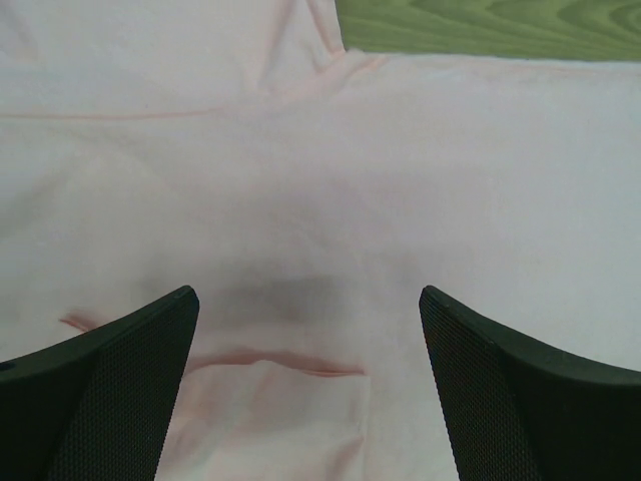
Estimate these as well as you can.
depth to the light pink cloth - 0.197 metres
